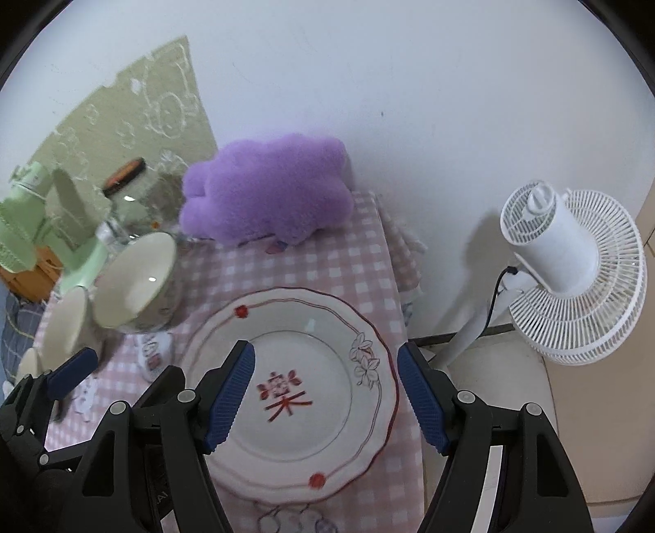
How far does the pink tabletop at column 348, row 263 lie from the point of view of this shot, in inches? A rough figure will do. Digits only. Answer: 11
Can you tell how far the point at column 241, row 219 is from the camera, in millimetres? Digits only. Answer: 270
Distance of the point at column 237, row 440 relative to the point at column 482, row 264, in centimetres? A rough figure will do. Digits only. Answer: 58
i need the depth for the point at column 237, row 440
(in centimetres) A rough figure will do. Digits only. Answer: 17
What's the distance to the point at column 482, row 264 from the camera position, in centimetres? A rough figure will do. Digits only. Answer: 50
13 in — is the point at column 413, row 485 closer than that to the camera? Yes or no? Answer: Yes.
